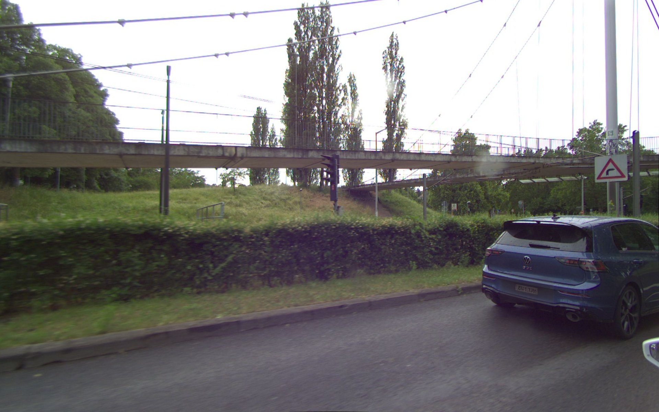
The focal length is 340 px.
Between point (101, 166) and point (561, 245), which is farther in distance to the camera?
point (101, 166)

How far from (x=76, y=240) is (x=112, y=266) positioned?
24.5 inches

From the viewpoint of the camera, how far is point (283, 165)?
1675 cm

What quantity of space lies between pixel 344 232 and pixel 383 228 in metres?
1.23

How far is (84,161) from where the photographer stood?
40.2 ft

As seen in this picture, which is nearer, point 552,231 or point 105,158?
point 552,231

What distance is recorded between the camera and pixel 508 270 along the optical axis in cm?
397

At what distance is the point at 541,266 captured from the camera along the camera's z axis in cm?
380

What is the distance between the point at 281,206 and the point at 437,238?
115 feet

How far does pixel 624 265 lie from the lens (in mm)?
4175

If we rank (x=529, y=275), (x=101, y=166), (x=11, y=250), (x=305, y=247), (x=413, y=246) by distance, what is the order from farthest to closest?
(x=101, y=166) > (x=413, y=246) > (x=305, y=247) > (x=11, y=250) > (x=529, y=275)

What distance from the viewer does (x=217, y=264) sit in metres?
6.08

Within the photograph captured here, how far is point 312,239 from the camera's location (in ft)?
22.8

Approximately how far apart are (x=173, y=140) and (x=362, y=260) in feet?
27.4

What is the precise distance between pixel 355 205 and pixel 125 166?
36.6 metres

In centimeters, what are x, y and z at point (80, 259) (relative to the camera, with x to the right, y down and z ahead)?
(-373, 73, 501)

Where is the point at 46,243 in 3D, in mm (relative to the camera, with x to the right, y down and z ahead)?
(-4177, 487, 4942)

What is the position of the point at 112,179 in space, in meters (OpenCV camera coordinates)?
(-32.37, -4.13, 49.83)

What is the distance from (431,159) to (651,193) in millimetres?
67278

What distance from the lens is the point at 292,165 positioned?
1719cm

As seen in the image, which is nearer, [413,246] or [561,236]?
[561,236]

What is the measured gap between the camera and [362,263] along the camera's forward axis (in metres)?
7.94

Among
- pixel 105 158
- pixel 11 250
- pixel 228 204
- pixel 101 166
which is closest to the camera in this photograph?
pixel 11 250
